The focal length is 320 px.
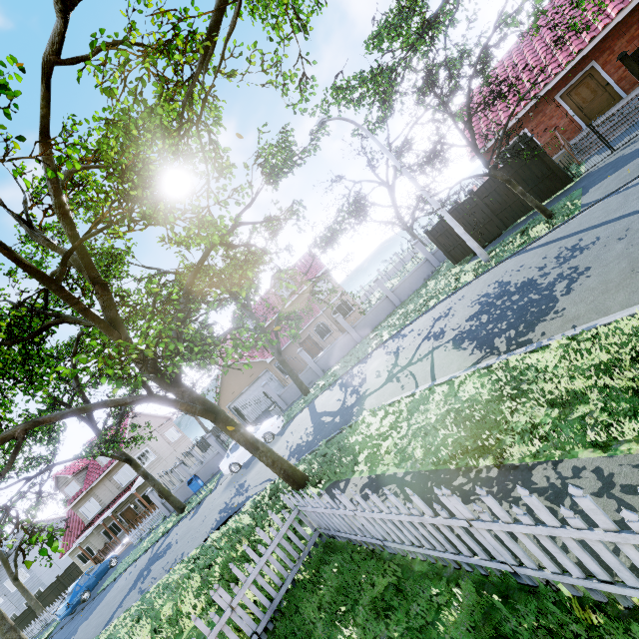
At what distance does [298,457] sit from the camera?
39.8 feet

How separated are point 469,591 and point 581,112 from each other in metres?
21.4

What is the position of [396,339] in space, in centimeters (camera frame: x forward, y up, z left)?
(1516, -97, -367)

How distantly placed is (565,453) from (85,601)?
3164cm

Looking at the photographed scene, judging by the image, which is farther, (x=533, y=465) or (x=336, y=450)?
(x=336, y=450)

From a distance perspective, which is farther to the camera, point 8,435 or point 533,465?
point 8,435

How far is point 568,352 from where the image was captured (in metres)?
5.35

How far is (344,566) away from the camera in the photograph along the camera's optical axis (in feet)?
16.4

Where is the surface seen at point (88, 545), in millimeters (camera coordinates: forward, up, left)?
(31688, -22429, 22924)

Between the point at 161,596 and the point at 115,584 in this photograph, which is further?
the point at 115,584

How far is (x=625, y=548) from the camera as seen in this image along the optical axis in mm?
2115

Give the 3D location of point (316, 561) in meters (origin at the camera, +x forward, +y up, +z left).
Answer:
(5.57, -4.22, 0.06)

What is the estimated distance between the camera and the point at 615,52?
14203 mm

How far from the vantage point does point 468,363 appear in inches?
307

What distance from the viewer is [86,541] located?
104ft

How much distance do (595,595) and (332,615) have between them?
10.8ft

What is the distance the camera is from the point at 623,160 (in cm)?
1079

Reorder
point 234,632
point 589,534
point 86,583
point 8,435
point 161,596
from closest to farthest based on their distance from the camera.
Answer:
point 589,534
point 234,632
point 8,435
point 161,596
point 86,583

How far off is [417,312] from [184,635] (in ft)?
46.3

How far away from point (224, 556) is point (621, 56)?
19.8m

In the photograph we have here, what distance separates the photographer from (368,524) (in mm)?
4520

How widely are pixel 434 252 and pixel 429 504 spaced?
64.1 ft

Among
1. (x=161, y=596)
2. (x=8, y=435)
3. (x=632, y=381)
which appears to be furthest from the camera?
(x=161, y=596)
